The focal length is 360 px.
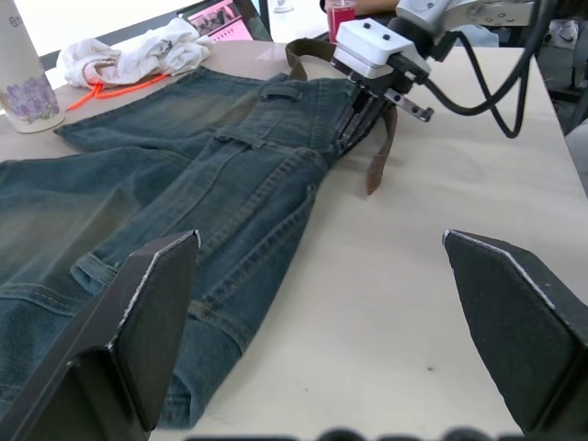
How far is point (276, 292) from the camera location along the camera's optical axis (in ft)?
0.846

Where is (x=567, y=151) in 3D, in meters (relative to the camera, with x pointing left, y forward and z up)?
(-0.282, 0.368, 0.071)

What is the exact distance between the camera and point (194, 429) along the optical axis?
0.203 metres

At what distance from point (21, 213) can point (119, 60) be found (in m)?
0.407

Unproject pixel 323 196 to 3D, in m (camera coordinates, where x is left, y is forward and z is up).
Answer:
(-0.028, 0.349, 0.022)

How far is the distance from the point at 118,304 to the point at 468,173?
14.11 inches

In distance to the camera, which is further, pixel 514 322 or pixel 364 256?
pixel 364 256

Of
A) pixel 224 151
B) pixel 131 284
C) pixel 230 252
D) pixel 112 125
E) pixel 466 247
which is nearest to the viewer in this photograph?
pixel 131 284

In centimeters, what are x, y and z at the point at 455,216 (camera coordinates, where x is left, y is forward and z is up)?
(-13.9, 31.1, 0.3)

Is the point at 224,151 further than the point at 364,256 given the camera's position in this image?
Yes

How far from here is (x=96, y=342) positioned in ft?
0.188

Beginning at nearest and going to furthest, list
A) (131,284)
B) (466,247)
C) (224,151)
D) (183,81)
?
(131,284) → (466,247) → (224,151) → (183,81)

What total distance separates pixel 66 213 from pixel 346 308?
29.4cm

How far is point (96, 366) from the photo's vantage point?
0.187 feet

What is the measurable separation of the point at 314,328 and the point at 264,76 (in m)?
0.499

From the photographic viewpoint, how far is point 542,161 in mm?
360

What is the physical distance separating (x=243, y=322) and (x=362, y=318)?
0.260 ft

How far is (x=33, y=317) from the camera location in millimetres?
261

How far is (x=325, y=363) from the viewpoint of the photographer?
22.4cm

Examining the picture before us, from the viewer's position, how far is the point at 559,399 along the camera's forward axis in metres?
0.061

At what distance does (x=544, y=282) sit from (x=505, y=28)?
1.169ft

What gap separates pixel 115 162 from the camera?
42.0 cm

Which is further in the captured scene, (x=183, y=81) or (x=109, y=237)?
(x=183, y=81)
